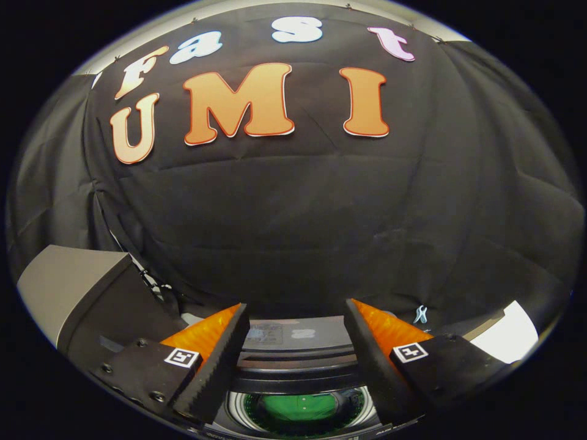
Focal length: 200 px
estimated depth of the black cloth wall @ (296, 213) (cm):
71.5
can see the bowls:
false
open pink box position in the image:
not in view
